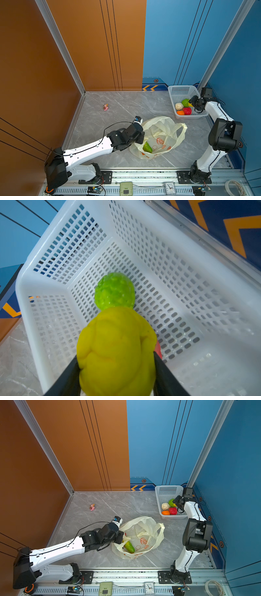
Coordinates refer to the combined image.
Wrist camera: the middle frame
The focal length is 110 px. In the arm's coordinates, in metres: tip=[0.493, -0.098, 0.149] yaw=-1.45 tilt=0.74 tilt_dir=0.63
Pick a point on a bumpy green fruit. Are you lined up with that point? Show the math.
Bumpy green fruit: at (114, 289)
Going straight down, the gripper lands at: (116, 357)
Offset right in the picture ~ -0.029 m
Offset up in the picture ~ 0.070 m
Picture right, in the arm's axes = (cos(yaw), sin(yaw)) = (cos(-1.45), sin(-1.45)) = (0.121, -0.993)
Picture up, in the arm's axes = (-sin(yaw), cos(yaw)) = (0.993, 0.121)
Move = offset right * picture right + offset up * picture up = -0.029 * (0.121, -0.993) + 0.070 * (0.993, 0.121) = (0.066, 0.037) m
New position = tip + move = (0.493, -0.098) + (0.066, 0.037) = (0.559, -0.061) m
Distance to move = sqrt(0.066**2 + 0.037**2) = 0.076 m
Lined up (within 0.02 m)? 0.076 >= 0.02, so no
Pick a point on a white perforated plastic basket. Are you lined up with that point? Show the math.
White perforated plastic basket: at (21, 281)
Going straight down, the gripper lands at: (116, 357)
Offset right in the picture ~ -0.235 m
Offset up in the picture ~ 0.099 m
Picture right, in the arm's axes = (cos(yaw), sin(yaw)) = (cos(-1.45), sin(-1.45)) = (0.121, -0.993)
Picture up, in the arm's axes = (-sin(yaw), cos(yaw)) = (0.993, 0.121)
Move = offset right * picture right + offset up * picture up = -0.235 * (0.121, -0.993) + 0.099 * (0.993, 0.121) = (0.070, 0.245) m
New position = tip + move = (0.493, -0.098) + (0.070, 0.245) = (0.563, 0.147) m
Distance to move = sqrt(0.070**2 + 0.245**2) = 0.255 m
Lined up (within 0.02 m)? 0.255 >= 0.02, so no
